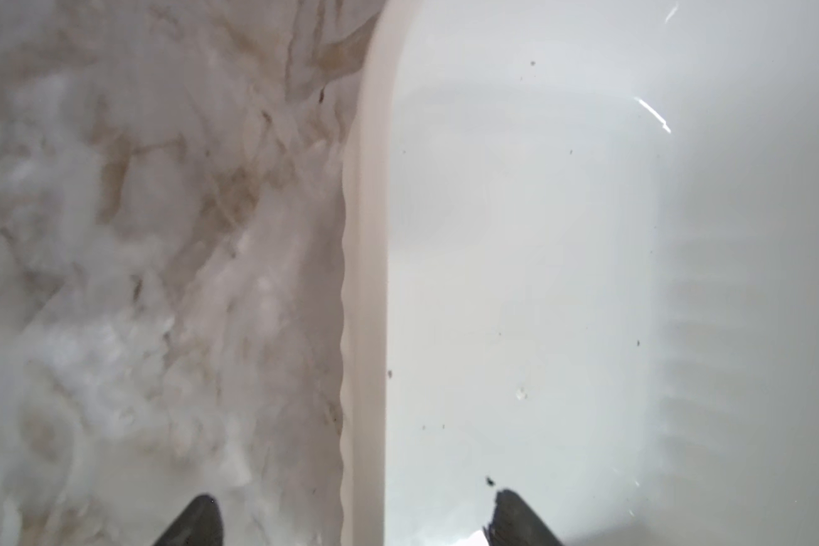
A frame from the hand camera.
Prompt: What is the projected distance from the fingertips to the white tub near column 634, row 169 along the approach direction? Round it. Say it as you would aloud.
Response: Eleven centimetres.

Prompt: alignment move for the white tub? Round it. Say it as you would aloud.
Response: Right by eleven centimetres, then up by five centimetres.

